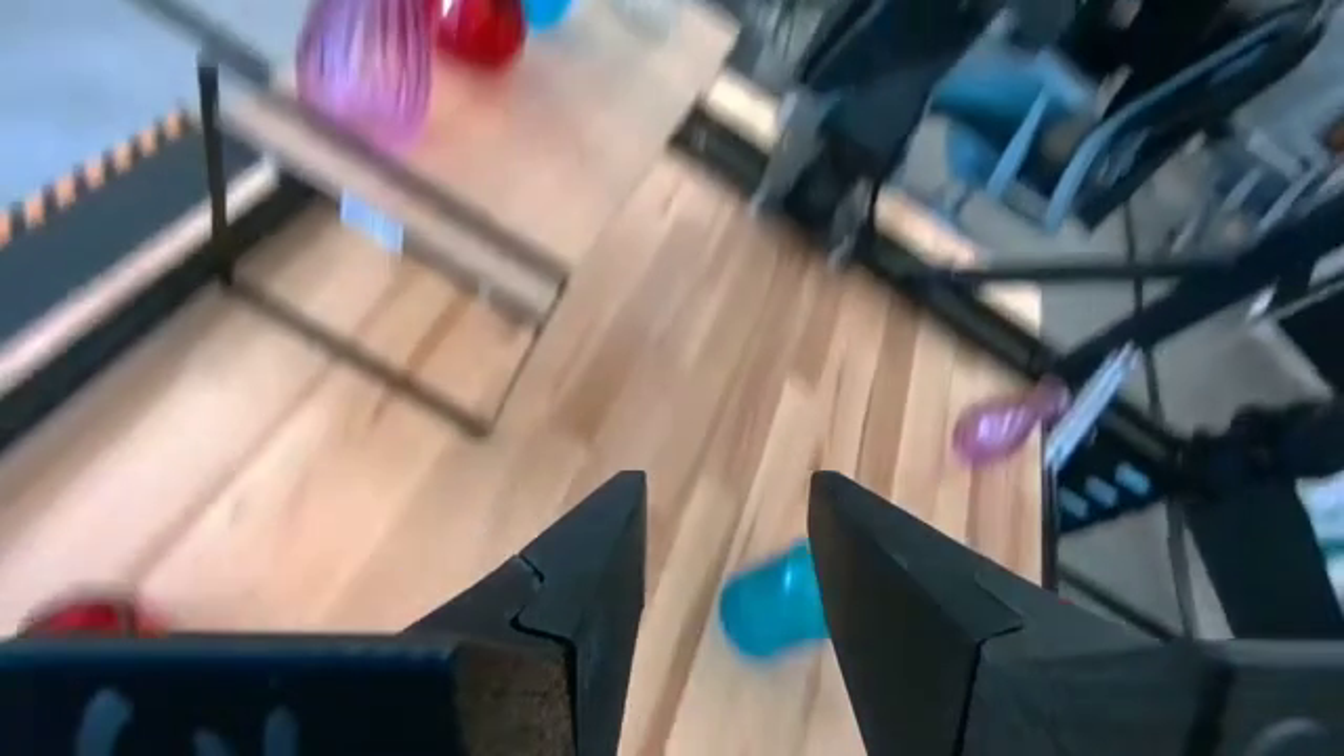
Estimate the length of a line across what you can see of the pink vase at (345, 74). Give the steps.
Actual span ≈ 6.5 cm
Edge pixels: (299, 74), (429, 74)
Span in pixels = 429 - 299 = 130 px
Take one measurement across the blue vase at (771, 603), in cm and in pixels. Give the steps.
Actual span ≈ 5.7 cm
Edge pixels: (759, 565), (787, 649)
Span in pixels = √((787 - 759)² + (649 - 565)²) = 89 px
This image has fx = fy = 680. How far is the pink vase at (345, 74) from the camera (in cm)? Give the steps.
Depth = focal length · actual span / span in pixels = 680 · 6.5 / 130 = 34.0 cm
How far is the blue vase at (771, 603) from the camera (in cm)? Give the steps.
Depth = focal length · actual span / span in pixels = 680 · 5.7 / 89 = 43.6 cm
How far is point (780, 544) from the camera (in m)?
0.549
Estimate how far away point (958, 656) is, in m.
0.063
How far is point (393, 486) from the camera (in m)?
0.440
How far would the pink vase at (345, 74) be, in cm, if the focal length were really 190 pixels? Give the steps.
Depth = focal length · actual span / span in pixels = 190 · 6.5 / 130 = 9.5 cm
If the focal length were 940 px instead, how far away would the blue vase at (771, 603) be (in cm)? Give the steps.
Depth = focal length · actual span / span in pixels = 940 · 5.7 / 89 = 60.2 cm
